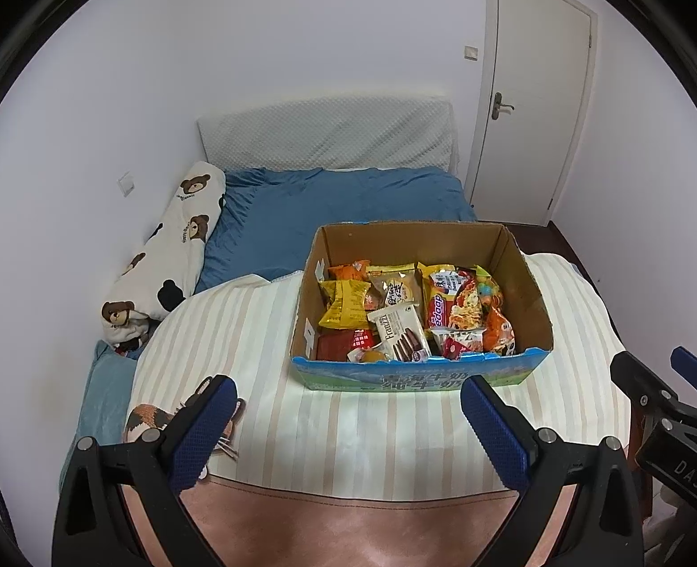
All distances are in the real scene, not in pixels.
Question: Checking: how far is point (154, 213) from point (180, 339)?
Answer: Straight line: 103.5cm.

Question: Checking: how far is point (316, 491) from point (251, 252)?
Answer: Straight line: 106.6cm.

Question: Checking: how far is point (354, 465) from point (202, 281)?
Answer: Straight line: 102.8cm.

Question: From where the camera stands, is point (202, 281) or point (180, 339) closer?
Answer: Point (180, 339).

